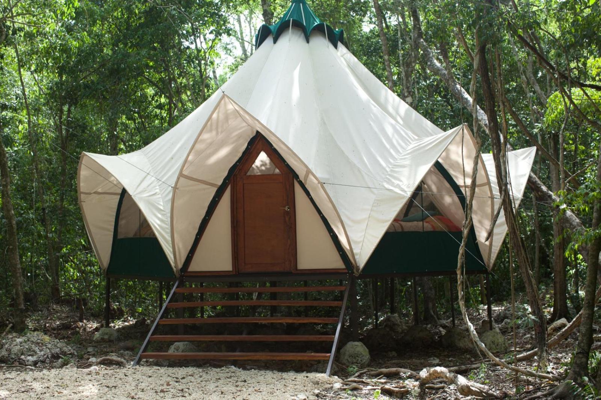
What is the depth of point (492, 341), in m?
6.867
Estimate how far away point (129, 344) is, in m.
7.328
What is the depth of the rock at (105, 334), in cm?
789.5
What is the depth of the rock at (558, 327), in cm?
718.8
